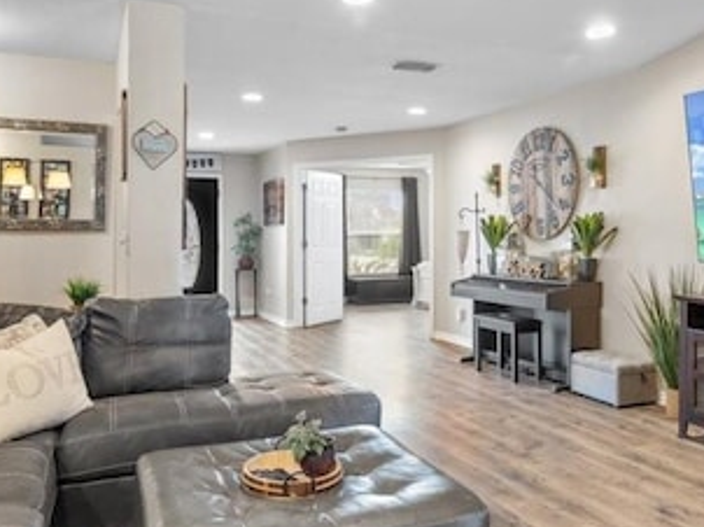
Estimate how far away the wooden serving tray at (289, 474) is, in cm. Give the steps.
Edge pixels: (239, 471), (343, 476)
Real span ≈ 29.7 cm
Span in pixels = sqrt((343 - 239)^2 + (476 - 471)^2) = 104 px
Focal length ≈ 690 px
Depth = focal length * real span / span in pixels = 690 * 29.7 / 104 = 197.0 cm
